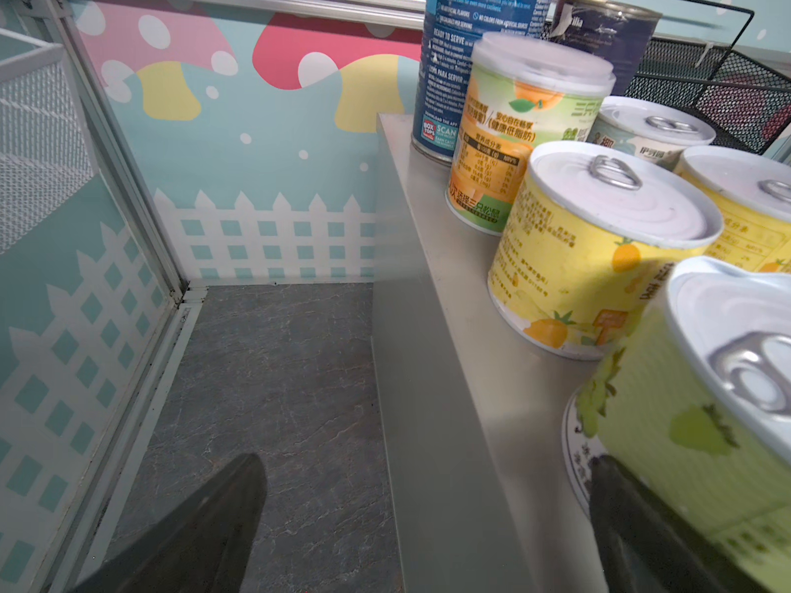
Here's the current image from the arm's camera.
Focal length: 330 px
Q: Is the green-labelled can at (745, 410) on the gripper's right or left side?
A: Right.
